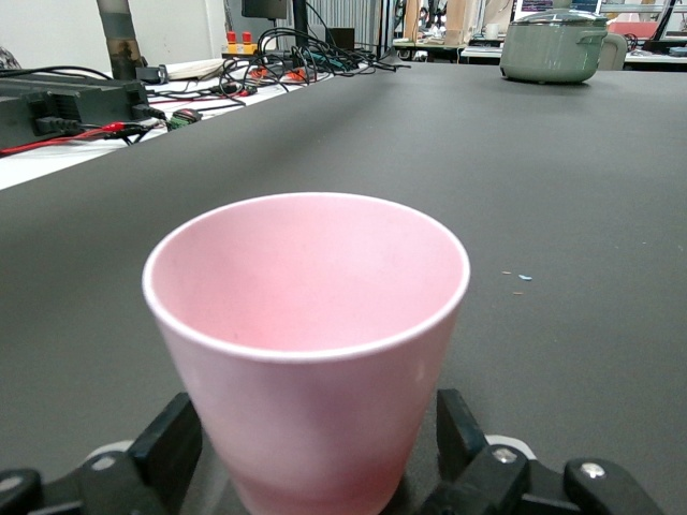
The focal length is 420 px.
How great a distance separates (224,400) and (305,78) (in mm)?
1126

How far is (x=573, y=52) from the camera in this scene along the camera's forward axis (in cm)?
100.4

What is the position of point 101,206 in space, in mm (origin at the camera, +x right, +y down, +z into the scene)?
(-196, -44, 330)

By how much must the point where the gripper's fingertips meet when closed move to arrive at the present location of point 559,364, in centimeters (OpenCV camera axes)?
(10.4, -1.7, 1.7)

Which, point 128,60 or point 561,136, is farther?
point 128,60

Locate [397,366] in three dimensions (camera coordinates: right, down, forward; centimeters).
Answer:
(0.9, 1.9, 7.8)

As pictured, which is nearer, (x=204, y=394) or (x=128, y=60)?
(x=204, y=394)

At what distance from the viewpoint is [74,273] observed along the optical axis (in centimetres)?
24.3

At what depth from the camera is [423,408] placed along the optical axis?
0.330 ft

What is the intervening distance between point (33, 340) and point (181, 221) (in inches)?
5.33

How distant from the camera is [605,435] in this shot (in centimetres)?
15.0

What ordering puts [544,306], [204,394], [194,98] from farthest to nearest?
1. [194,98]
2. [544,306]
3. [204,394]

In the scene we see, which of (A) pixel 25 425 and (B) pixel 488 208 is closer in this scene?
(A) pixel 25 425

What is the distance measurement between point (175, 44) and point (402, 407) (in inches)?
117.59

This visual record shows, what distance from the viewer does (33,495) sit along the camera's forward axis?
97mm

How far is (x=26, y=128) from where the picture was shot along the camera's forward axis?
0.492m

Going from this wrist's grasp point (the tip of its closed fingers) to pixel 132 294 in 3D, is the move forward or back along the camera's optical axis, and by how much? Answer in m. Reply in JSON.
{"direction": "forward", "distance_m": 0.060}

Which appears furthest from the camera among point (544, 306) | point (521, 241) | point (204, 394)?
point (521, 241)

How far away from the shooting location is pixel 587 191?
14.76 inches

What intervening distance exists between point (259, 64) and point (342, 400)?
1.268 meters

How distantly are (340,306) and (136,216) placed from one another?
0.239 m

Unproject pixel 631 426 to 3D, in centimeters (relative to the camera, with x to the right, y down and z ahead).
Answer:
(10.6, 6.1, 15.3)

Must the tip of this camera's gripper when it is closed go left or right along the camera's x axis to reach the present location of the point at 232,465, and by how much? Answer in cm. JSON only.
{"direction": "left", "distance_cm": 1.8}

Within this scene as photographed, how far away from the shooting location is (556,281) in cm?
24.1

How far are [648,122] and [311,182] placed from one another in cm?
58.8

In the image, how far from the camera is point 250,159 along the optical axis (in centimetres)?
44.7

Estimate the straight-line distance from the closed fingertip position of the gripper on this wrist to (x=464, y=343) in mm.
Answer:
75
